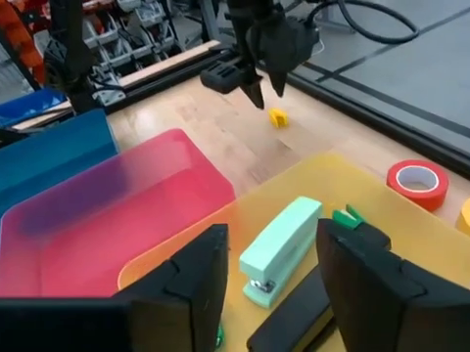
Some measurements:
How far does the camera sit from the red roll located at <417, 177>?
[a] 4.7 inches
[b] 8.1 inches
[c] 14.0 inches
[c]
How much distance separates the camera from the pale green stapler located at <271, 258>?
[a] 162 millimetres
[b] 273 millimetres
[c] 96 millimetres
[b]
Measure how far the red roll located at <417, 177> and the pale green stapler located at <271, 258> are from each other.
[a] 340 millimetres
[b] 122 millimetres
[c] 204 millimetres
[c]
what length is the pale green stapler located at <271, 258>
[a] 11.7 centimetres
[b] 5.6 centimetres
[a]
